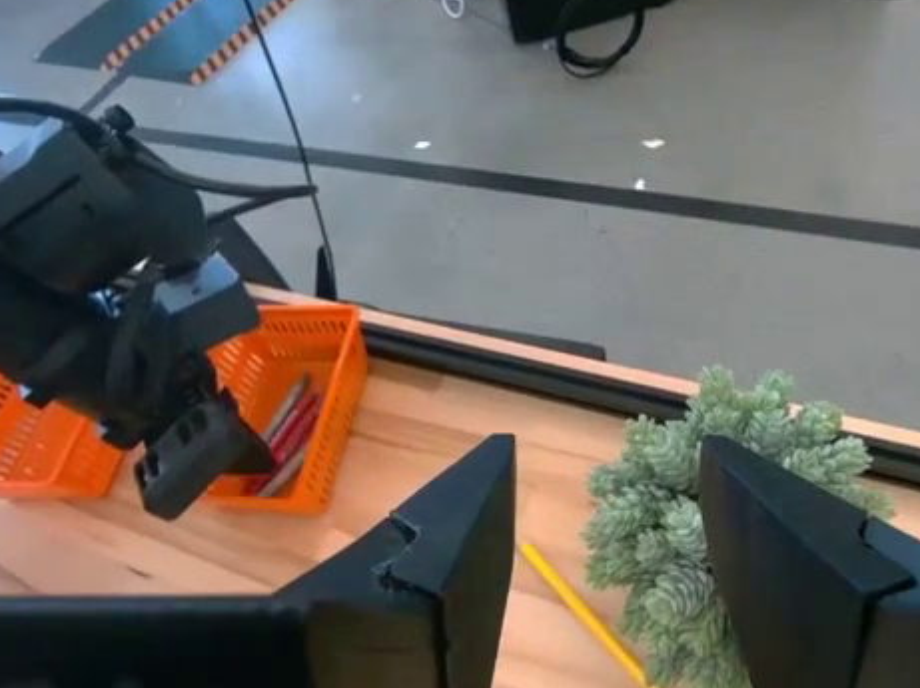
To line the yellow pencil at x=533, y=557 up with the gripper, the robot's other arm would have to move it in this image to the right.
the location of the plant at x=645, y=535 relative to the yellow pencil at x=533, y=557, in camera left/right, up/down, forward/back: 5.3 cm right, 4.7 cm up and 11.6 cm back
